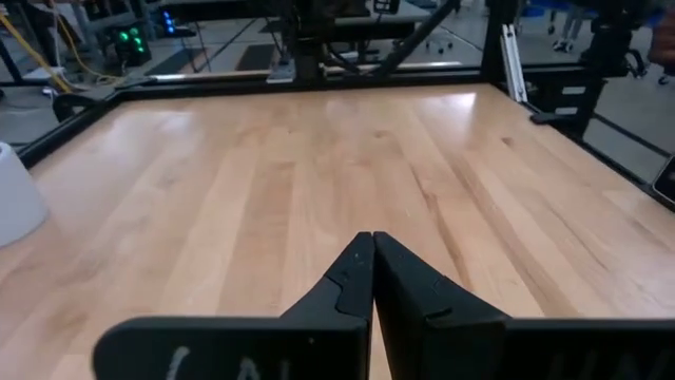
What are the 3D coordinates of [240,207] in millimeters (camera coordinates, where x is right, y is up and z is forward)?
(-105, -15, 361)

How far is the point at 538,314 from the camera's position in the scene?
0.242m

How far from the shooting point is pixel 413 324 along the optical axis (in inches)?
2.57

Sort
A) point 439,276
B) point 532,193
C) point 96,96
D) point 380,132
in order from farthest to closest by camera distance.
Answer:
point 96,96 → point 380,132 → point 532,193 → point 439,276

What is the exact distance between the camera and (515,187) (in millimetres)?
376

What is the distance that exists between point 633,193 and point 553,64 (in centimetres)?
45.0

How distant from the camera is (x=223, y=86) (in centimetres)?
66.9

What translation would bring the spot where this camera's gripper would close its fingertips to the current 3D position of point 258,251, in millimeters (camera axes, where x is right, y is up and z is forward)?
(-82, -33, 195)

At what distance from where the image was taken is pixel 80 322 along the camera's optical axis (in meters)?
0.247

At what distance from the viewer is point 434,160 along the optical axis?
43.1 cm

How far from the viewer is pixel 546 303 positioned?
249mm

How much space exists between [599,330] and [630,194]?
0.428 m

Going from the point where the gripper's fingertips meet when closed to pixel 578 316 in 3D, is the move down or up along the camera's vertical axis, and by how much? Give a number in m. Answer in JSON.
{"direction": "down", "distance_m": 0.068}

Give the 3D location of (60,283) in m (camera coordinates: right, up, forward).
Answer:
(-0.231, -0.074, 0.278)

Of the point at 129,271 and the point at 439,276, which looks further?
the point at 129,271

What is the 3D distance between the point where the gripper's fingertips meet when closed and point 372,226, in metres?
0.221

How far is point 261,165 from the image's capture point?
0.434m

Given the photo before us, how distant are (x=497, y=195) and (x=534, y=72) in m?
0.444

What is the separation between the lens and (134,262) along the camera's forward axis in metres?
0.297

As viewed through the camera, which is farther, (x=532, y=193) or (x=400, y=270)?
(x=532, y=193)

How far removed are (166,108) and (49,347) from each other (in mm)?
486

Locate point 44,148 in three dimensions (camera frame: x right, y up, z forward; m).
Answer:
(-0.417, 0.064, 0.477)

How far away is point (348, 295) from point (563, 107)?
32.13 inches

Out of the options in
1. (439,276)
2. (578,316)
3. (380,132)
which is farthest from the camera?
(380,132)

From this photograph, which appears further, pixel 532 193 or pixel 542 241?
pixel 532 193

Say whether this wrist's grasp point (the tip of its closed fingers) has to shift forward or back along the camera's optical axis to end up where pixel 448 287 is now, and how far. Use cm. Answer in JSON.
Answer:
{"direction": "back", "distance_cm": 4.1}

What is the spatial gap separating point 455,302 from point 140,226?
0.353 metres
